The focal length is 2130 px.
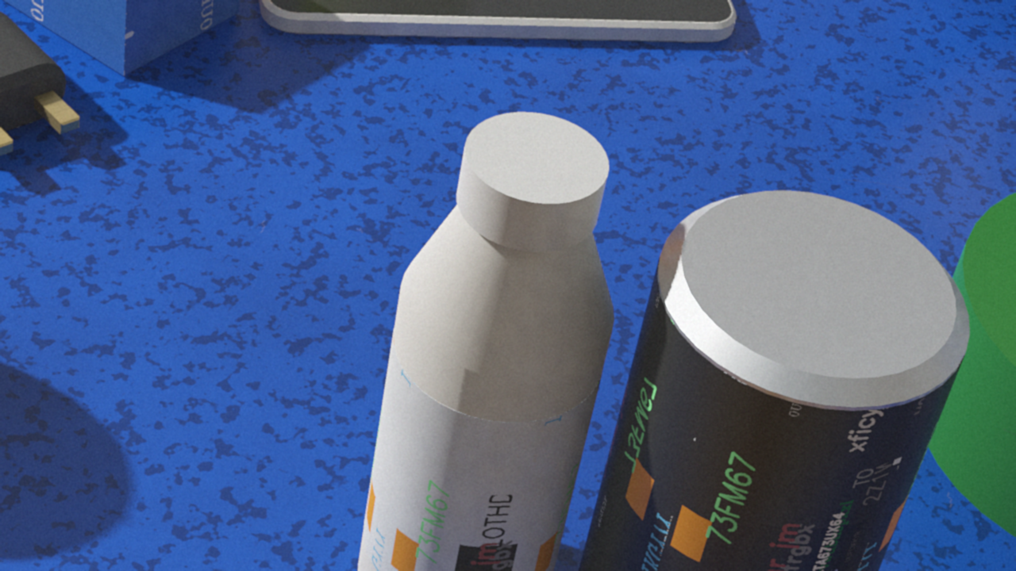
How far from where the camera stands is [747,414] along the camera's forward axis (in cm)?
42.4

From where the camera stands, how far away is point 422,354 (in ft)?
1.49

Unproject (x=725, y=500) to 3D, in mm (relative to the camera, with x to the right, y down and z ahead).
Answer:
(45, 45, 440)

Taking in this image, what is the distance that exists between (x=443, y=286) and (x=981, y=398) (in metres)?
0.18

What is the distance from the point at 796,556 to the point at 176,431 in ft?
0.59

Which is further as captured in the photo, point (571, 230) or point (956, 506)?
point (956, 506)

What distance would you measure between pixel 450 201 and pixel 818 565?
0.22 metres

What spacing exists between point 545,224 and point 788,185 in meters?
0.25

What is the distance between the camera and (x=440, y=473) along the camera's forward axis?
1.540ft

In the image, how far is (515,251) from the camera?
1.435ft

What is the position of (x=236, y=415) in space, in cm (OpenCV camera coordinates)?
(-7.1, 3.4, 55.6)

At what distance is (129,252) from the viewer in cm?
59.7

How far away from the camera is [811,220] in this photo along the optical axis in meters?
0.45

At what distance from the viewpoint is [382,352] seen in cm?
58.2

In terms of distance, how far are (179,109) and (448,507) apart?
220mm

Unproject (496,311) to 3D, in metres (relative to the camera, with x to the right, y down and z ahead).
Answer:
(-0.002, 0.005, 0.442)

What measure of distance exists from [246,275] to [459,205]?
0.17m

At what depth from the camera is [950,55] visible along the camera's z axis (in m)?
0.73

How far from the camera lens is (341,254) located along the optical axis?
0.61m

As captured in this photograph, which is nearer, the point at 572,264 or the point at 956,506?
the point at 572,264
